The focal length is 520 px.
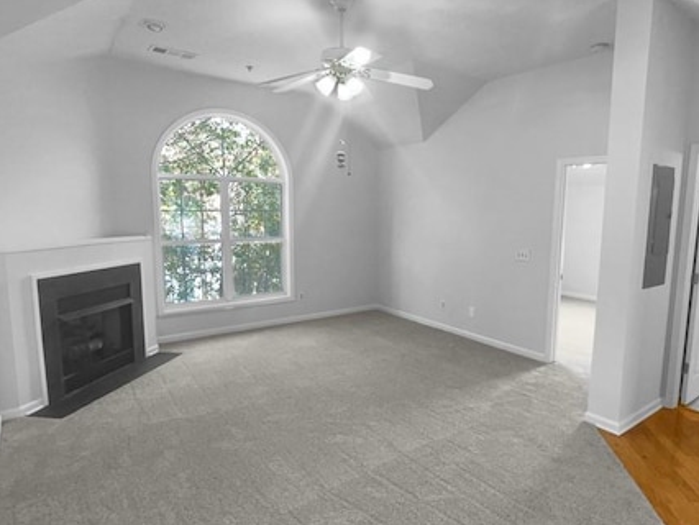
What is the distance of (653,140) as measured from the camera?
3.35 m

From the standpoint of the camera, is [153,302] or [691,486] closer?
[691,486]

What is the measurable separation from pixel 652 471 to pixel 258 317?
4880mm

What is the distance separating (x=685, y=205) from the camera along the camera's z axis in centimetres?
374

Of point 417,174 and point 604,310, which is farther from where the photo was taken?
point 417,174

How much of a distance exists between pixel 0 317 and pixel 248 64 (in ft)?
10.6

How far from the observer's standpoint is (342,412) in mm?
3889

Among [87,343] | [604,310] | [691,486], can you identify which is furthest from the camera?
[87,343]

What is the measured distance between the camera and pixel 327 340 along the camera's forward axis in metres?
6.00

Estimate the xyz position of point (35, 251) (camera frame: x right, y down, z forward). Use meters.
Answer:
(-2.28, -0.06, 4.13)

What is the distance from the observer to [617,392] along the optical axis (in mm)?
3390

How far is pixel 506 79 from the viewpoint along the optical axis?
535 centimetres

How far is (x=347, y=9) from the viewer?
3.96 meters

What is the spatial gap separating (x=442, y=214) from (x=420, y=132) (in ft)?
3.24

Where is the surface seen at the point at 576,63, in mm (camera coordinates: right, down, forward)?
(2038, -1766, 4627)

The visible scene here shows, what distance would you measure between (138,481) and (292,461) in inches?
33.7

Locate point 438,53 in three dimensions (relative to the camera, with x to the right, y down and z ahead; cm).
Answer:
(82, -186, 479)

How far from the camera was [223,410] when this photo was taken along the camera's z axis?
4006 mm

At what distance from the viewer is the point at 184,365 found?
5205 mm

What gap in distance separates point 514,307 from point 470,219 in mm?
1169

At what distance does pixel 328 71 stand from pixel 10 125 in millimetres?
2657

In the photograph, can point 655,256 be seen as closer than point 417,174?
Yes

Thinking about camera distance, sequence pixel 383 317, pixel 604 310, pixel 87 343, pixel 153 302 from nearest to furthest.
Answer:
pixel 604 310
pixel 87 343
pixel 153 302
pixel 383 317
